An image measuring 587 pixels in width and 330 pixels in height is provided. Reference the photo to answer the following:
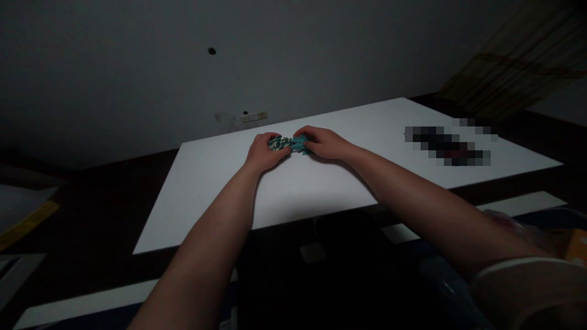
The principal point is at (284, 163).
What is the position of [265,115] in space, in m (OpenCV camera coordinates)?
(-0.166, -0.559, 1.254)

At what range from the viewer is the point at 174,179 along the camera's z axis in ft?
1.360

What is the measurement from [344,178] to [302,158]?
0.418 ft

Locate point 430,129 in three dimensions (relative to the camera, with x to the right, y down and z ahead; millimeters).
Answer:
(370, -113, 357)

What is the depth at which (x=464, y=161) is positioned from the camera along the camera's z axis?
1.017 ft

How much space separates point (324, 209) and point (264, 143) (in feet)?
0.794

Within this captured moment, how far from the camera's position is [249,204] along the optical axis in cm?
29.4

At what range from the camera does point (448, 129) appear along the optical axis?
13.00 inches

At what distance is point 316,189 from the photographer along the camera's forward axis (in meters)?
0.327

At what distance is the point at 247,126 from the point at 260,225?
1.210m

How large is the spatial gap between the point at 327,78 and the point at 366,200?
1.383m

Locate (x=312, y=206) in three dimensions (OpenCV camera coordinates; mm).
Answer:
(60, 124, 302)

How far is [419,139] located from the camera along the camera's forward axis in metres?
0.377

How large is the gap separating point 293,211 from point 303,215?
2.2cm

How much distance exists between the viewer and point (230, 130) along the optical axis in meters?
1.321

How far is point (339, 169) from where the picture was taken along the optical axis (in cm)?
35.7

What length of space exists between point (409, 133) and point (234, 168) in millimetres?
501

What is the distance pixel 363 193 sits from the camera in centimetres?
30.5
